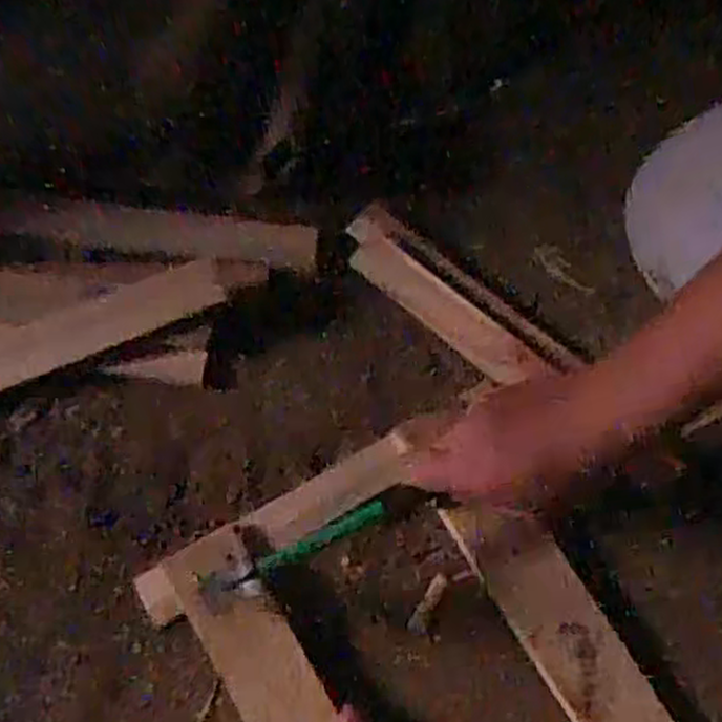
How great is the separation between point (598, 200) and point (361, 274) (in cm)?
18.2

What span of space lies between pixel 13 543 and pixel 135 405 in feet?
0.414

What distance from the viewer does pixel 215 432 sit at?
2.002 ft

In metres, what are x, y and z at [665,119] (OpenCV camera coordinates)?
(0.208, -0.164, 0.593)

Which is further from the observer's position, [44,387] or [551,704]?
[44,387]

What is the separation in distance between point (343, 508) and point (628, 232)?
289 mm

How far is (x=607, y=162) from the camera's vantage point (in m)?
0.618

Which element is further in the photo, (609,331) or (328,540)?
(609,331)

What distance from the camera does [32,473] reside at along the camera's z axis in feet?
1.938

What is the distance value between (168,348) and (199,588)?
0.567ft

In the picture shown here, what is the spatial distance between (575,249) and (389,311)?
0.146 meters

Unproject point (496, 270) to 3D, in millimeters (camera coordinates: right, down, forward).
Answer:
(105, -69, 659)

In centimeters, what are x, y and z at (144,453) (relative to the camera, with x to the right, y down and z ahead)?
(-15.4, 6.6, 59.6)

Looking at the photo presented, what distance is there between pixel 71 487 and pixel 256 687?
190 millimetres

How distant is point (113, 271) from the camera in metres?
0.612

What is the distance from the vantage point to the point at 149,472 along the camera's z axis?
1.946 feet

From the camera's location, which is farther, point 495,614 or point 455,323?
point 455,323

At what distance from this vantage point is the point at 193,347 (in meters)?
0.616

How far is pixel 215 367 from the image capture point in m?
0.619

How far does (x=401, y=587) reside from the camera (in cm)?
56.8

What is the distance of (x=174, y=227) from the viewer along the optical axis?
63.6 centimetres
